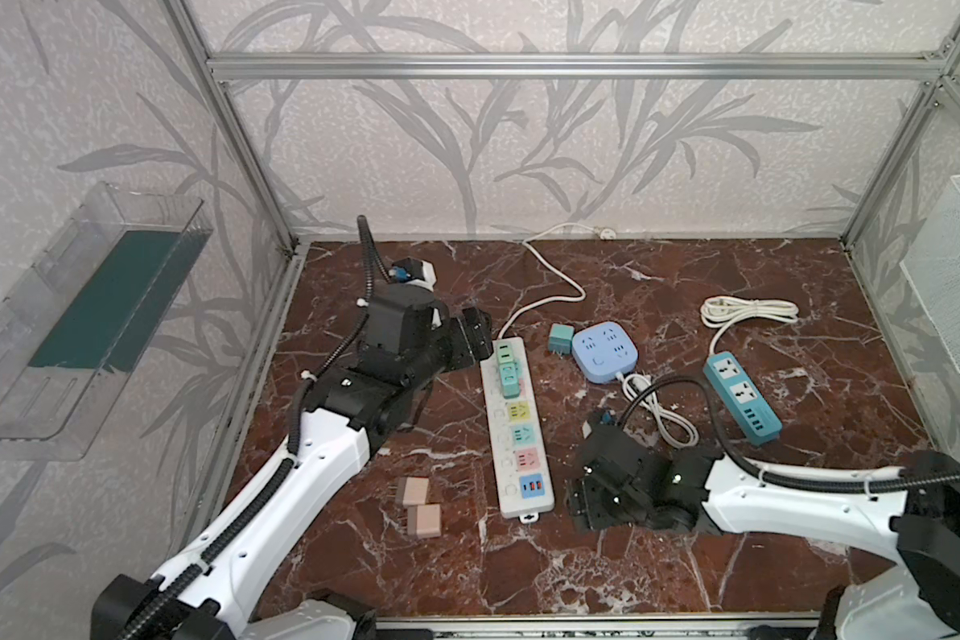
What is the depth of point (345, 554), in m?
0.85
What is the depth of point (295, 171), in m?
1.15
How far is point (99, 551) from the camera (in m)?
0.77
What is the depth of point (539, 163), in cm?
115.4
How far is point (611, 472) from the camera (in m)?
0.67
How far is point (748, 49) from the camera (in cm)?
98.0
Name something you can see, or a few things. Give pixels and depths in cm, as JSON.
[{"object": "coiled white teal-strip cable", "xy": [716, 310], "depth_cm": 110.1}]
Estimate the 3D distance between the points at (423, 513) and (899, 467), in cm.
62.7
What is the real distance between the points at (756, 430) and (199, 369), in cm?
91.7
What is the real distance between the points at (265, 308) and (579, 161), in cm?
69.7
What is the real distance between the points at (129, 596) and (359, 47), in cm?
82.7
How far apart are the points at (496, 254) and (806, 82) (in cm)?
65.5
